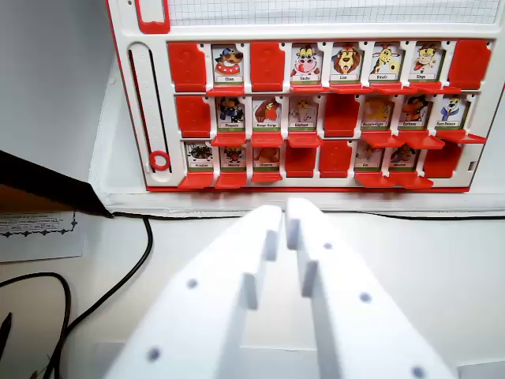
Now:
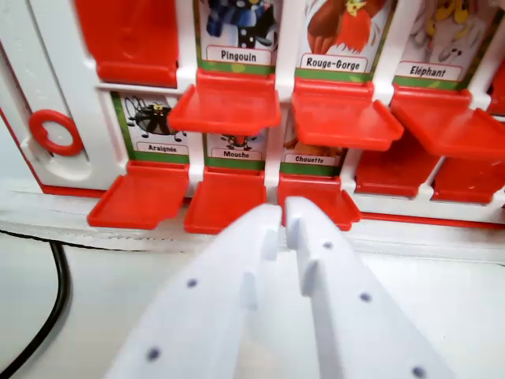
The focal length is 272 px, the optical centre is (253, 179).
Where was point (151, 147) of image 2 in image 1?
[196, 165]
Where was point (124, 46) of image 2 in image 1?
[192, 125]
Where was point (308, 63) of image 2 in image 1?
[257, 125]
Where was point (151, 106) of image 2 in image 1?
[198, 146]
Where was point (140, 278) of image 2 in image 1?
[189, 233]
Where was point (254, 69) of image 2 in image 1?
[237, 129]
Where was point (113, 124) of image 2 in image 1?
[183, 155]
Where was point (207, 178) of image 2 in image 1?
[221, 175]
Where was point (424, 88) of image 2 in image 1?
[301, 131]
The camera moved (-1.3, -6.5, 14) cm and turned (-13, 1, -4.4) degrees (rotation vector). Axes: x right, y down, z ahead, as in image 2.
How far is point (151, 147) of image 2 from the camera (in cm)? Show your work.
Match in image 1: (196, 165)
Lens distortion: small
With the camera's turn undone = (196, 165) rotated by (13, -1, 4.4) degrees = (192, 96)
Parallax in y = 96 - 147 = -51 px
Pixels from centre = 96 - 179 = -83 px
Depth = (focal length * move down - pixels from centre * move ahead) / parallax = (272 * (-6.5) - (-83) * 14) / (-51) = (-1768 - (-1162)) / (-51) = -606 / (-51) = 11.9 cm
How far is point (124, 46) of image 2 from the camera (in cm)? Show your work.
Match in image 1: (192, 125)
Lens distortion: small
With the camera's turn undone = (192, 125) rotated by (13, -1, 4.4) degrees = (189, 51)
Parallax in x = 189 - 124 = 65 px
Pixels from centre = 189 - 253 = -64 px
Depth = (focal length * move right - pixels from centre * move ahead) / parallax = (272 * (-1.3) - (-64) * 14) / 65 = (-353.6 - (-896)) / 65 = 542.4 / 65 = 8.3 cm
